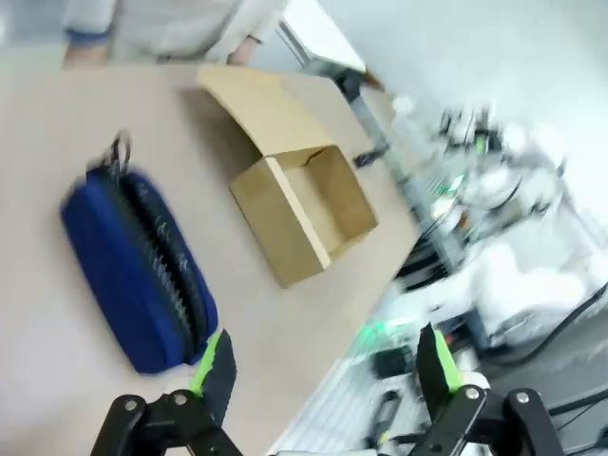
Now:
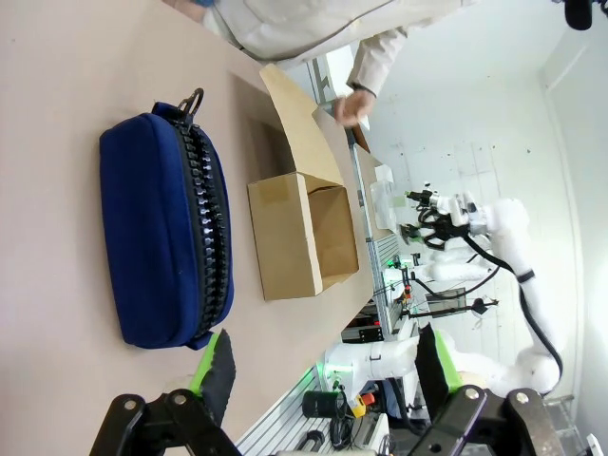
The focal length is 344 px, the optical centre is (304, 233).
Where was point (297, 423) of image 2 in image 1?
[370, 387]
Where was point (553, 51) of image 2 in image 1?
out of view
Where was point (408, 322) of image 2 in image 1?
[472, 249]
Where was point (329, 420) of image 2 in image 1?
[404, 376]
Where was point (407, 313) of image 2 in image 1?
[468, 241]
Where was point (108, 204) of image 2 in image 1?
[85, 265]
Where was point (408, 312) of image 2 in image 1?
[468, 239]
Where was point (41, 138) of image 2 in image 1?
[11, 235]
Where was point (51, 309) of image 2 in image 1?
[68, 369]
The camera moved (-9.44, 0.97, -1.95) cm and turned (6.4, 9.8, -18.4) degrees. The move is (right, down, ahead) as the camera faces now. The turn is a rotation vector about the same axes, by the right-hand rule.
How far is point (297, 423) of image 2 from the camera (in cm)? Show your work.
Same point in image 1: (370, 387)
Lens distortion: too large to triangulate
Depth: about 80.7 cm
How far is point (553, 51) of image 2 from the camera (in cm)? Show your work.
Same point in image 1: out of view, so can't triangulate
Depth: about 219.7 cm
